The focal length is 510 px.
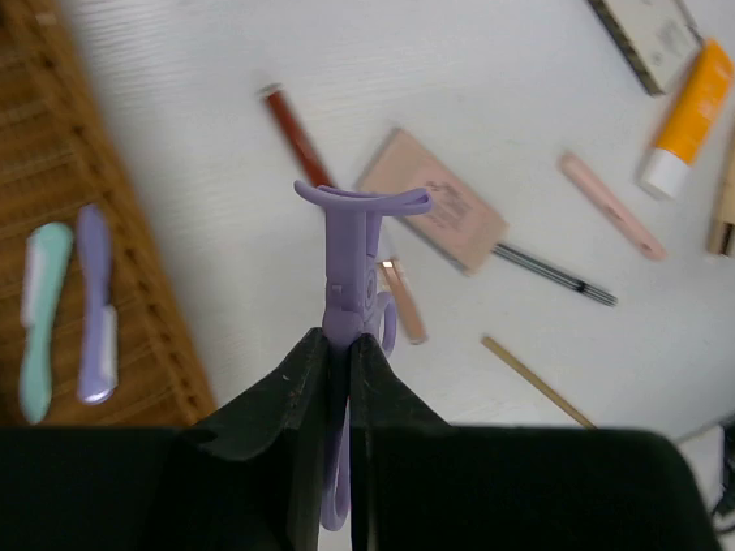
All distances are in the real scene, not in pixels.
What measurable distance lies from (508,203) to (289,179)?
0.507 ft

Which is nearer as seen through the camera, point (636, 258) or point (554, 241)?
point (554, 241)

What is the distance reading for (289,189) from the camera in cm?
29.7

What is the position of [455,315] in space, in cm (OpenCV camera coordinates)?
(6.2, 2.8, 35.9)

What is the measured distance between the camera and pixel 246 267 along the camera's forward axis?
0.298 meters

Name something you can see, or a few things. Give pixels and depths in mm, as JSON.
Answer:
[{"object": "tray", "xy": [25, 158], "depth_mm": 240}, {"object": "purple curler", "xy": [344, 241], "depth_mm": 128}]

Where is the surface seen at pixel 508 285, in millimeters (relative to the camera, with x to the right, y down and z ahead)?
(102, 8, 370)

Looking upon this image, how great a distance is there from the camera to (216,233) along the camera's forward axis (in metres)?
0.287

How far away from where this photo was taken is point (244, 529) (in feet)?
0.191

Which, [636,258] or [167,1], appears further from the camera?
[636,258]

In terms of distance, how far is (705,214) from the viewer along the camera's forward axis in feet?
1.407

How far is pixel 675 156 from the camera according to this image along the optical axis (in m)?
0.380

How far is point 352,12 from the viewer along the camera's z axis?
0.288 meters

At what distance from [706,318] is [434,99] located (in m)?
0.334

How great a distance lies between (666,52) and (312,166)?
0.271m

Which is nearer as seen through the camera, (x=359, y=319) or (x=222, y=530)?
(x=222, y=530)

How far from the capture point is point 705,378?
47.9cm

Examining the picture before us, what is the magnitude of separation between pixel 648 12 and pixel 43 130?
38.0 centimetres
